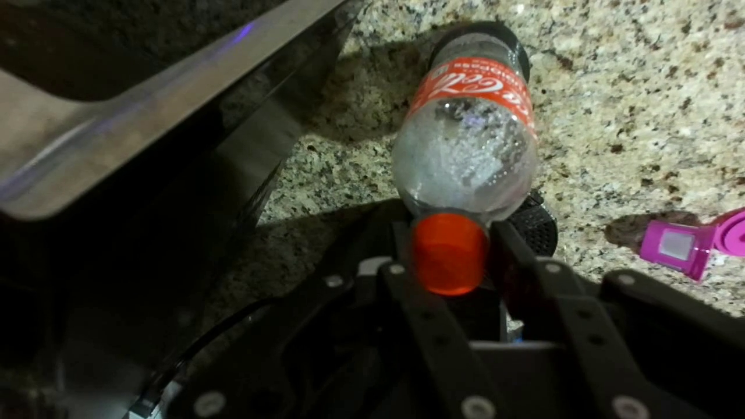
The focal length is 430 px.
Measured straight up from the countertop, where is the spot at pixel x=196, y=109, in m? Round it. 0.24 m
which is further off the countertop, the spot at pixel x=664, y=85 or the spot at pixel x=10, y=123 the spot at pixel x=10, y=123
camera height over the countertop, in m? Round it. 0.34 m
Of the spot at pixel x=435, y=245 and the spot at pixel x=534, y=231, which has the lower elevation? the spot at pixel x=534, y=231
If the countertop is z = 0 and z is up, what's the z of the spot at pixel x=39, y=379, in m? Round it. 0.30 m
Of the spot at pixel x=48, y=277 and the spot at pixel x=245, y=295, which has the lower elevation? the spot at pixel x=245, y=295
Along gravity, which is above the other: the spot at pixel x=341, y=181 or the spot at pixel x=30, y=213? the spot at pixel x=30, y=213
